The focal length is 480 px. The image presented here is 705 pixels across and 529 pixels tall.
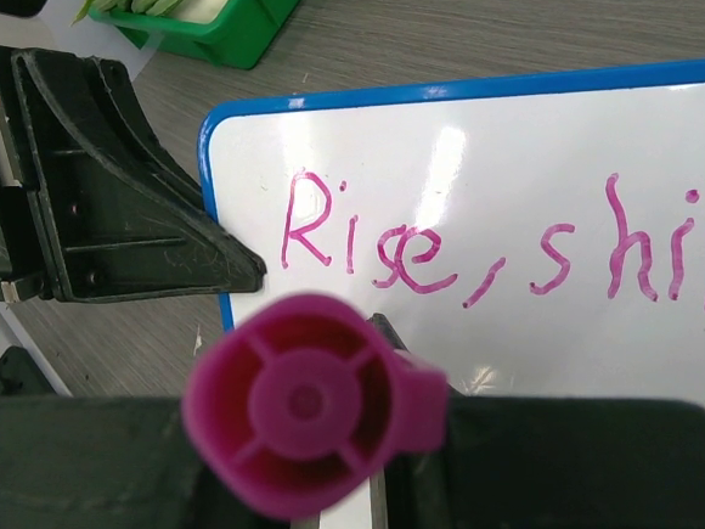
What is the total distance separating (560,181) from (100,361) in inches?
14.84

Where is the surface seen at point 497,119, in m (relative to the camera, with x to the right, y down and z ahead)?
(0.044, -0.044, 0.144)

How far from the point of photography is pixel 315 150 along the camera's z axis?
0.175m

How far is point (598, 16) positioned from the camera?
319 millimetres

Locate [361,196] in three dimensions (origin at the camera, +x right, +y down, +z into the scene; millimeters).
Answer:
(3, -24, 171)

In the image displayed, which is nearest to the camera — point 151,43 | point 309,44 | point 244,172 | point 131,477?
point 131,477

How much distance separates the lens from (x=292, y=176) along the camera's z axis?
0.182 meters

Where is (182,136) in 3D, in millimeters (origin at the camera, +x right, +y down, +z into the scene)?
(-164, -124, 461)

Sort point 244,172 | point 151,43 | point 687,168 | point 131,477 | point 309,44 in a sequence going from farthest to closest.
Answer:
point 151,43 → point 309,44 → point 244,172 → point 687,168 → point 131,477

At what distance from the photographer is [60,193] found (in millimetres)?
190

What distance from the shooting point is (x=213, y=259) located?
198 millimetres

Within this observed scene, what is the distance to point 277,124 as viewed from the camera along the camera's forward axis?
0.589ft

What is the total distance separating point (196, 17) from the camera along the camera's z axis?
0.443m

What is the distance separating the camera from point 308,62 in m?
0.427

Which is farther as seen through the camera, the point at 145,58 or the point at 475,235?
the point at 145,58

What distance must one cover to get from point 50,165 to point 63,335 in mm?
286

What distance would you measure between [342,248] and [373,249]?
1.3 cm

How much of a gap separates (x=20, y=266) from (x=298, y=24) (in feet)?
1.189

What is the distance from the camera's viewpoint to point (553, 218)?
0.472ft

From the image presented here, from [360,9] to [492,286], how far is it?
36.1cm

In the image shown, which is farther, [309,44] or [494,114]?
[309,44]

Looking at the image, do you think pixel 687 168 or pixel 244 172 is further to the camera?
pixel 244 172

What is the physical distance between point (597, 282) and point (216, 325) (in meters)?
0.274
